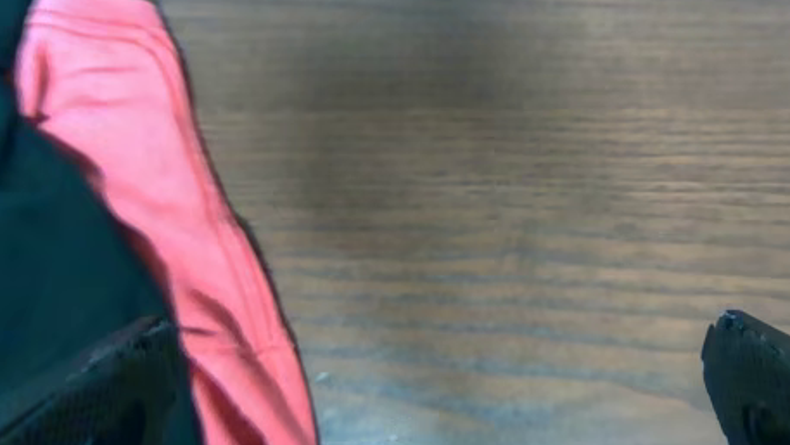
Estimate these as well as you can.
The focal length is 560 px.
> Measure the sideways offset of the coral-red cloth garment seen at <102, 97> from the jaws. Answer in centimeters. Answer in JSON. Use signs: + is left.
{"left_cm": 15.4}
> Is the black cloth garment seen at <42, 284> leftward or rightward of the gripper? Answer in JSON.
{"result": "left"}
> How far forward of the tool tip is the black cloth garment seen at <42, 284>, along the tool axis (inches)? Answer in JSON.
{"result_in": 4.1}
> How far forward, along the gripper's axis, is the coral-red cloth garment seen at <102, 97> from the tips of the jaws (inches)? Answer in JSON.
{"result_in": 6.5}
